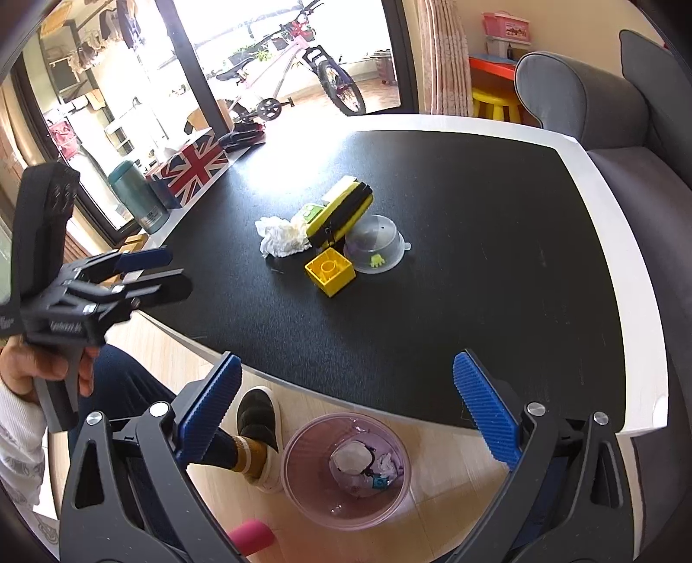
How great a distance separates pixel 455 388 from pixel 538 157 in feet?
1.258

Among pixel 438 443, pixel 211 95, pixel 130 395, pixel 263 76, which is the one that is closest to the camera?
pixel 130 395

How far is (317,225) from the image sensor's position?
23.7cm

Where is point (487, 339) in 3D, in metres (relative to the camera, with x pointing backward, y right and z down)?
(-0.185, 0.112, 0.045)

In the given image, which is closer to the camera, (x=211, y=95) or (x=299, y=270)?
(x=299, y=270)

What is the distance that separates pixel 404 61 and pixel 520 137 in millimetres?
1213

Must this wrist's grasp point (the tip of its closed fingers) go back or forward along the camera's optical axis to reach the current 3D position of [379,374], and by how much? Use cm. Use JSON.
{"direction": "forward", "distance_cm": 6.1}

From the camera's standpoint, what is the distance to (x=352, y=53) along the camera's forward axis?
1.970 metres

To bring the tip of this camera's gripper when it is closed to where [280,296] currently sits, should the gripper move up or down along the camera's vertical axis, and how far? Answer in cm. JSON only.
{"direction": "up", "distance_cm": 2.2}

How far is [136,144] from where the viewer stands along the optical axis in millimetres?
2007

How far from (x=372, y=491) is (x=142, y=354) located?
99.9 cm

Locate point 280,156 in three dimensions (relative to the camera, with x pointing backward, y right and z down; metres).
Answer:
(-0.461, -0.124, -0.239)

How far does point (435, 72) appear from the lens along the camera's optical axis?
946 millimetres

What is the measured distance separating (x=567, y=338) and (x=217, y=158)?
66.0 centimetres

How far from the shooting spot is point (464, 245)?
24.3 cm

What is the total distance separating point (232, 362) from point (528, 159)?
452mm

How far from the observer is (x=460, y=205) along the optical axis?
0.277 metres

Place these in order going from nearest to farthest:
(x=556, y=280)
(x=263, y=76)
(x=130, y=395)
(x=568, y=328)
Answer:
(x=568, y=328)
(x=556, y=280)
(x=130, y=395)
(x=263, y=76)

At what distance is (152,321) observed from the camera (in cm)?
29.8

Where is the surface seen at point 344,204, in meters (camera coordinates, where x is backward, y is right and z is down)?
(-0.223, -0.001, -0.066)

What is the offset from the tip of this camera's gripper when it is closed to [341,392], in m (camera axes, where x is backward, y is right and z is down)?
(-0.060, -0.004, 0.047)

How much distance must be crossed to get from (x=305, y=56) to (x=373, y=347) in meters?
1.789

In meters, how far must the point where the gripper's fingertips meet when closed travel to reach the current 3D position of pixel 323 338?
0.093

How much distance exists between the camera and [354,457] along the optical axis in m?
0.505

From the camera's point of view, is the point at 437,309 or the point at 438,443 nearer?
the point at 437,309

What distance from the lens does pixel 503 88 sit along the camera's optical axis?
3.347 feet

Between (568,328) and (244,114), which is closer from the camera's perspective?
(568,328)
